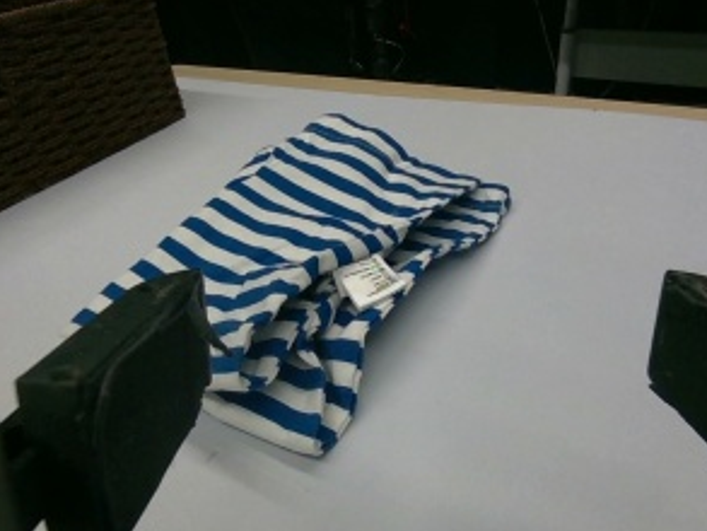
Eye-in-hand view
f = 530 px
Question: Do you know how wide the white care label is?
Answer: Around 0.024 m across.

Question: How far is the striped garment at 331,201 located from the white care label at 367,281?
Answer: 0.084 m or so.

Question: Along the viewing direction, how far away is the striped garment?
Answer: Roughly 0.301 m.

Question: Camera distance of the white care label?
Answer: It's 0.232 m away.

